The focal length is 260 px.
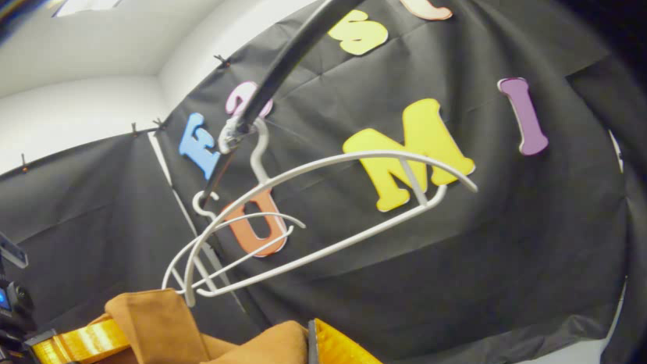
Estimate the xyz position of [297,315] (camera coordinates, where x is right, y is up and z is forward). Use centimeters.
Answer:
(-10.1, -62.8, 90.7)

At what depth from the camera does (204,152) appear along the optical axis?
1.014m

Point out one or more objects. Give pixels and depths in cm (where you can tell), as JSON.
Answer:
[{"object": "curved black rail", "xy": [300, 37], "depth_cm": 15.1}, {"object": "white hangers", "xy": [314, 210]}]

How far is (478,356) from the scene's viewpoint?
710mm

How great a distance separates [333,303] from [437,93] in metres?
0.925

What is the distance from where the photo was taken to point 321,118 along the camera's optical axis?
2.783 ft

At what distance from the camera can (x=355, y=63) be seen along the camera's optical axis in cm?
79.3

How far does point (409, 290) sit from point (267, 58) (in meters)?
1.140

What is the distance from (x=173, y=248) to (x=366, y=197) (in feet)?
2.757

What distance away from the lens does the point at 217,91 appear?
985mm

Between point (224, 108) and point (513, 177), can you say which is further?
point (224, 108)

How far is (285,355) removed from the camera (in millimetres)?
87

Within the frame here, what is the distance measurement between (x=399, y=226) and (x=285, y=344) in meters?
0.724

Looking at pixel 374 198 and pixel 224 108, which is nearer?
pixel 374 198

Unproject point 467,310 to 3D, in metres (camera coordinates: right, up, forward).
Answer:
(0.565, -0.513, 0.716)

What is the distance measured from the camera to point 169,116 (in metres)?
1.090

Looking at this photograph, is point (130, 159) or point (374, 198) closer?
point (374, 198)

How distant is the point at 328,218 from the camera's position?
2.792 ft
